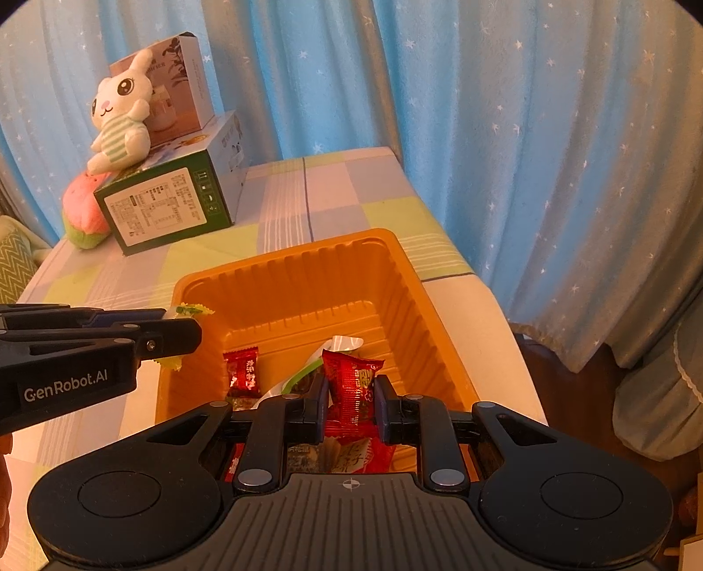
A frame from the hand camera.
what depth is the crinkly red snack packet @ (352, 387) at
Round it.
0.14 m.
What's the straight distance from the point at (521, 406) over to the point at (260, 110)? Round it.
0.66 m.
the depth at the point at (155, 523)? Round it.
0.04 m.
